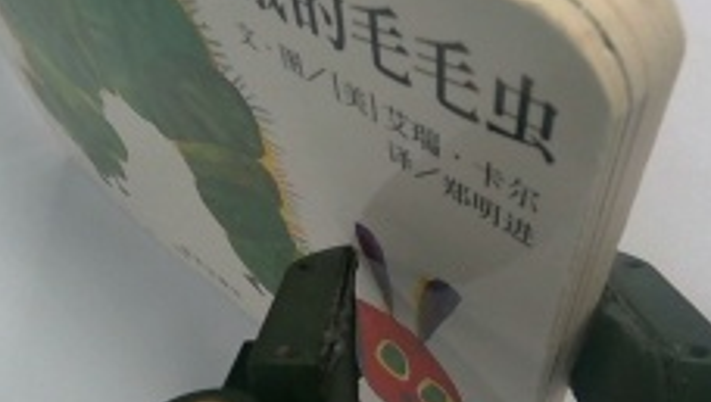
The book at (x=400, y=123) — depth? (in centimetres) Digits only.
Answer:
7.3
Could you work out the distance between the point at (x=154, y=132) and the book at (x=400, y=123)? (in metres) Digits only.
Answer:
0.092
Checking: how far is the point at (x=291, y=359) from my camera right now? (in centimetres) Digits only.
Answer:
7.0
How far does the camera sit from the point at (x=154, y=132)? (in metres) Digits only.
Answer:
0.151
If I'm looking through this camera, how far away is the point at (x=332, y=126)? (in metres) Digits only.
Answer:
0.083
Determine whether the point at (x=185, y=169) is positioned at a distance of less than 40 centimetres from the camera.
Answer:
Yes
